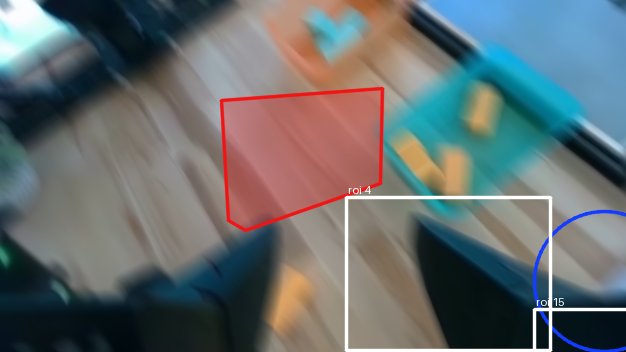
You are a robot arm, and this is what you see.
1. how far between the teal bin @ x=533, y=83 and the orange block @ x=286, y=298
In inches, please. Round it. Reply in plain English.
The orange block @ x=286, y=298 lies at a distance from the teal bin @ x=533, y=83 of about 15 inches.
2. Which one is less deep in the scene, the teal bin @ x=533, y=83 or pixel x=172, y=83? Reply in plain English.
Measured from the camera, the closer of the teal bin @ x=533, y=83 and pixel x=172, y=83 is the teal bin @ x=533, y=83.
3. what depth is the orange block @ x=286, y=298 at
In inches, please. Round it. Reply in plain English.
From where the picture was taken, the orange block @ x=286, y=298 is about 14 inches away.
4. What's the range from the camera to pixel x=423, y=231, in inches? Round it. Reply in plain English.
From the lens, pixel x=423, y=231 is about 4 inches away.
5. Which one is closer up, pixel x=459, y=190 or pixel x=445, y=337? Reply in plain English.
Of pixel x=445, y=337 and pixel x=459, y=190, the one nearer the lens is pixel x=445, y=337.
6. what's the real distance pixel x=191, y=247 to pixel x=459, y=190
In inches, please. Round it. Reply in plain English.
The distance of pixel x=191, y=247 from pixel x=459, y=190 is about 14 inches.
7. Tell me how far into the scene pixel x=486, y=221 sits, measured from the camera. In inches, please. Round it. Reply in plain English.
Measured from the camera, pixel x=486, y=221 is 15 inches away.
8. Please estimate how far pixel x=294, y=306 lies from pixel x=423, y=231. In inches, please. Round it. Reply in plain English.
From pixel x=294, y=306 to pixel x=423, y=231 it is 11 inches.
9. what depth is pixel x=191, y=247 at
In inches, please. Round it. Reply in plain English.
The distance from the camera to pixel x=191, y=247 is 17 inches.
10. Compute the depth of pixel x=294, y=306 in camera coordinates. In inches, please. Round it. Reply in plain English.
Pixel x=294, y=306 sits 14 inches from the camera.
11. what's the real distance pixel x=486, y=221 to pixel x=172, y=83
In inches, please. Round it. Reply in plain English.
distance from pixel x=486, y=221 to pixel x=172, y=83 is roughly 20 inches
